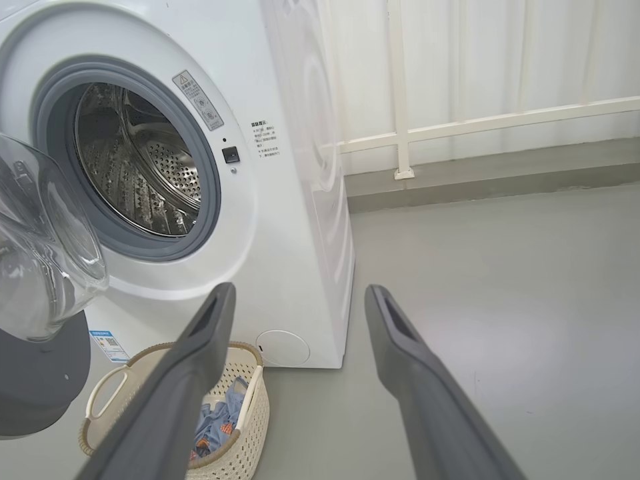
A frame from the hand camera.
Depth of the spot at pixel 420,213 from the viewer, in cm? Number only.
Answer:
116.6
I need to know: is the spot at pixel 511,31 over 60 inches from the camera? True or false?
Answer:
false
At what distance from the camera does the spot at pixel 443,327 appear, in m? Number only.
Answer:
0.711
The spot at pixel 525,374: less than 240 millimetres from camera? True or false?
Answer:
false
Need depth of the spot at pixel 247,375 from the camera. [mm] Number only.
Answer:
590
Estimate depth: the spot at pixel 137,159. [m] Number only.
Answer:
0.671
